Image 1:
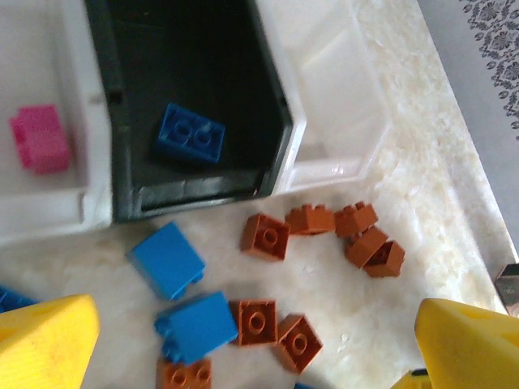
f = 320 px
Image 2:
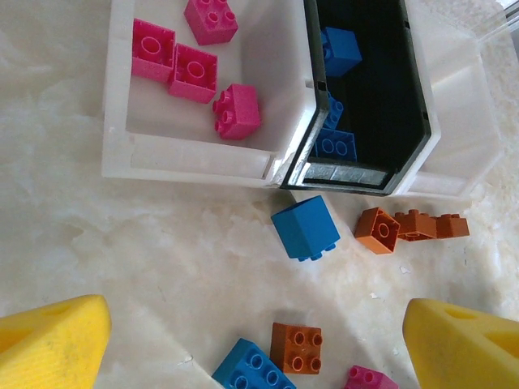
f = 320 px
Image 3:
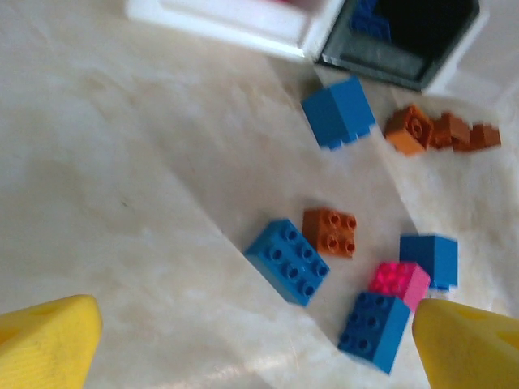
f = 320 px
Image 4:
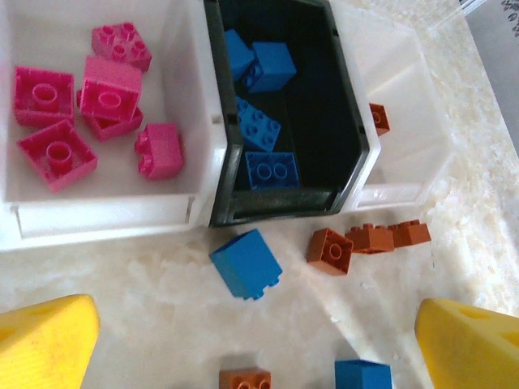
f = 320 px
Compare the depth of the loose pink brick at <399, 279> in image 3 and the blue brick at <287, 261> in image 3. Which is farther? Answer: The loose pink brick
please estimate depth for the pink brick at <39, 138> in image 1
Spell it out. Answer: Eighteen centimetres
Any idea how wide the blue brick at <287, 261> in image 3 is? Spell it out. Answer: Three centimetres
